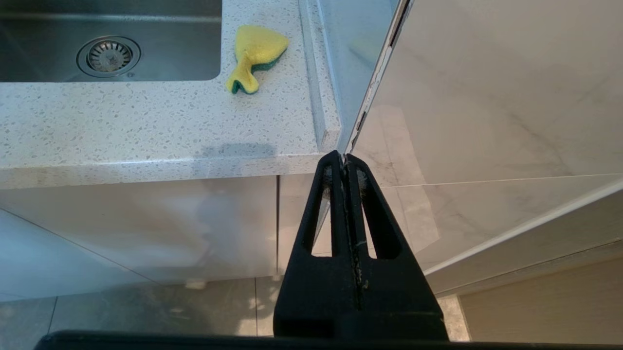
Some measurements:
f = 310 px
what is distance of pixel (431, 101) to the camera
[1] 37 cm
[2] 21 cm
[2]
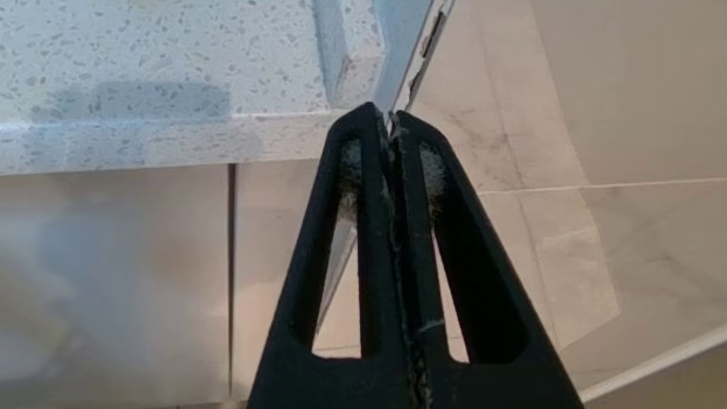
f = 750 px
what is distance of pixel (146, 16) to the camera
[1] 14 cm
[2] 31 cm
[2]
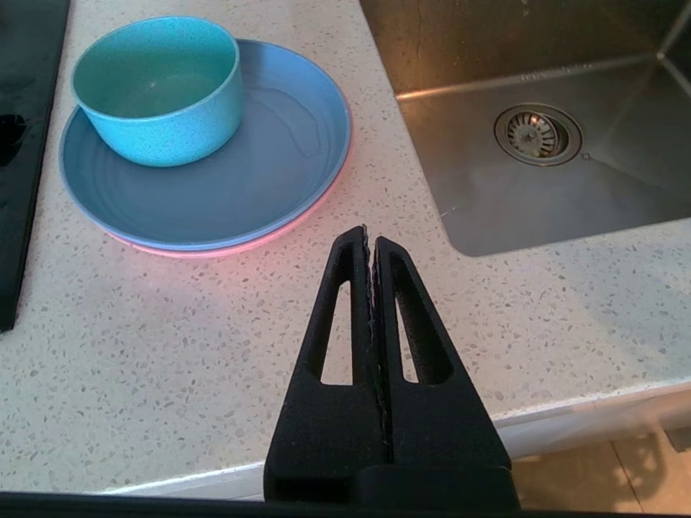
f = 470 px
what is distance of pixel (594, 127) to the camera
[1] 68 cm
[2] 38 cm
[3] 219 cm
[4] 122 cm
[1]
